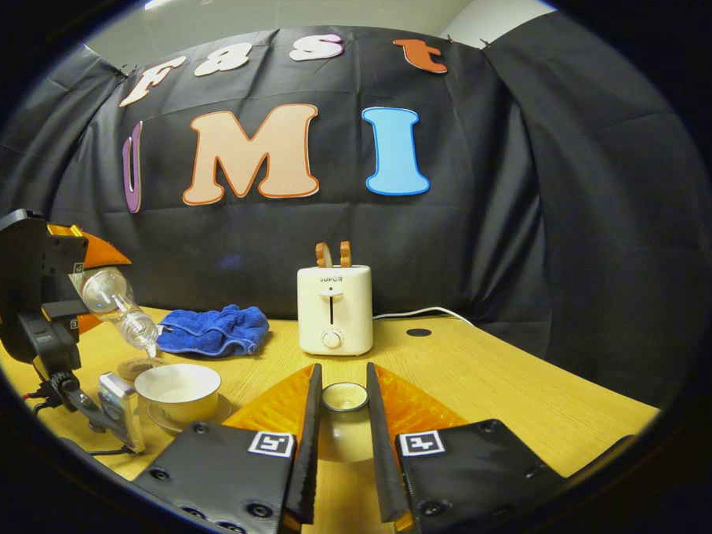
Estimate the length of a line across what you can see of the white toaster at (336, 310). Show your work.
Physical size ≈ 13.0 cm
Opposite edges: (298, 312), (372, 309)
Apparent size = √((372 - 298)² + (312 - 309)²) = 74 px
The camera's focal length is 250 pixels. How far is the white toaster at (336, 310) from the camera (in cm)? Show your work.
Depth = focal length · physical size / apparent size = 250 · 13.0 / 74 = 43.9 cm
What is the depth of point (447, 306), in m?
0.666
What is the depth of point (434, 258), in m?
0.653
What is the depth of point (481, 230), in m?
0.641
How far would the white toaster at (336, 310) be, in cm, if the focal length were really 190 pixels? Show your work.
Depth = focal length · physical size / apparent size = 190 · 13.0 / 74 = 33.4 cm
